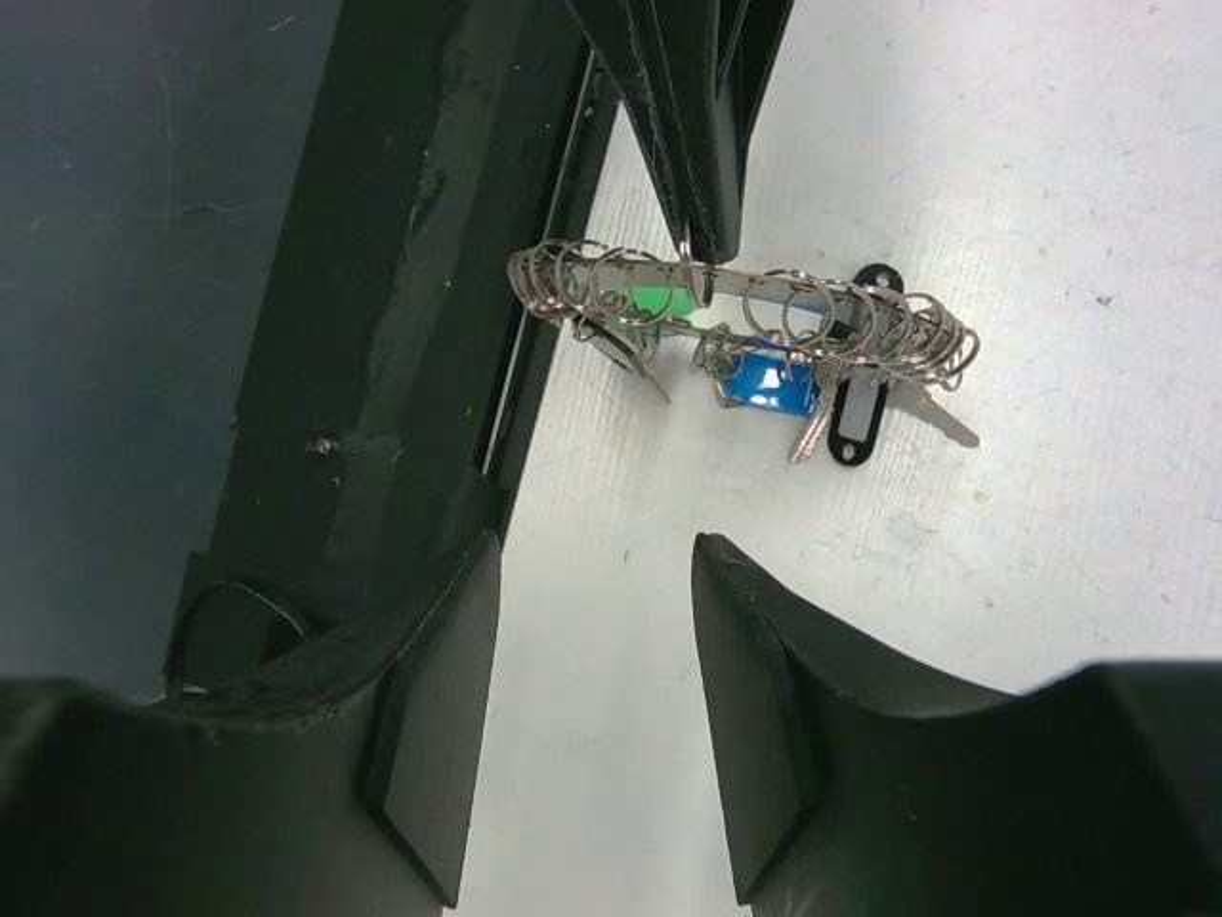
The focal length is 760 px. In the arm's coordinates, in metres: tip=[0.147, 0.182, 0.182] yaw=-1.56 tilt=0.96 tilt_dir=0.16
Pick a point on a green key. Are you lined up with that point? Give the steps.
Green key: at (659, 300)
Going straight down, the gripper lands at: (684, 529)
Error right in the picture ≈ 0.008 m (measured in the arm's xy plane; from this camera angle, the point appears left of the landing spot)
Error up in the picture ≈ 0.063 m
Picture right, in the arm's axes = (cos(yaw), sin(yaw)) = (cos(-1.56), sin(-1.56)) = (0.011, -1.000)
Picture up, in the arm's axes = (-sin(yaw), cos(yaw)) = (1.000, 0.011)
Move = error right × picture right + error up × picture up = 0.008 × (0.011, -1.000) + 0.063 × (1.000, 0.011) = (0.063, -0.007) m
New position = tip + move = (0.147, 0.182) + (0.063, -0.007) = (0.210, 0.175) m
Distance to move = √(0.063² + (-0.007)²) = 0.063 m
Lined up (within 0.02 m)? 0.063 ≥ 0.02, so no
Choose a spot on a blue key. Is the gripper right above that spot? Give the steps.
Blue key: at (770, 383)
Going straight down, the gripper lands at: (684, 529)
Error right in the picture ≈ 0.038 m
Error up in the picture ≈ 0.062 m
Picture right, in the arm's axes = (cos(yaw), sin(yaw)) = (cos(-1.56), sin(-1.56)) = (0.011, -1.000)
Picture up, in the arm's axes = (-sin(yaw), cos(yaw)) = (1.000, 0.011)
Move = error right × picture right + error up × picture up = 0.038 × (0.011, -1.000) + 0.062 × (1.000, 0.011) = (0.062, -0.037) m
New position = tip + move = (0.147, 0.182) + (0.062, -0.037) = (0.209, 0.145) m
Distance to move = √(0.062² + (-0.037)²) = 0.072 m
Lined up (within 0.02 m)? 0.072 ≥ 0.02, so no
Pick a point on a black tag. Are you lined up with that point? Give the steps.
Black tag: at (854, 417)
Going straight down, the gripper lands at: (684, 529)
Error right in the picture ≈ 0.073 m
Error up in the picture ≈ 0.048 m
Picture right, in the arm's axes = (cos(yaw), sin(yaw)) = (cos(-1.56), sin(-1.56)) = (0.011, -1.000)
Picture up, in the arm's axes = (-sin(yaw), cos(yaw)) = (1.000, 0.011)
Move = error right × picture right + error up × picture up = 0.073 × (0.011, -1.000) + 0.048 × (1.000, 0.011) = (0.049, -0.072) m
New position = tip + move = (0.147, 0.182) + (0.049, -0.072) = (0.196, 0.110) m
Distance to move = √(0.049² + (-0.072)²) = 0.087 m
Lined up (within 0.02 m)? 0.087 ≥ 0.02, so no
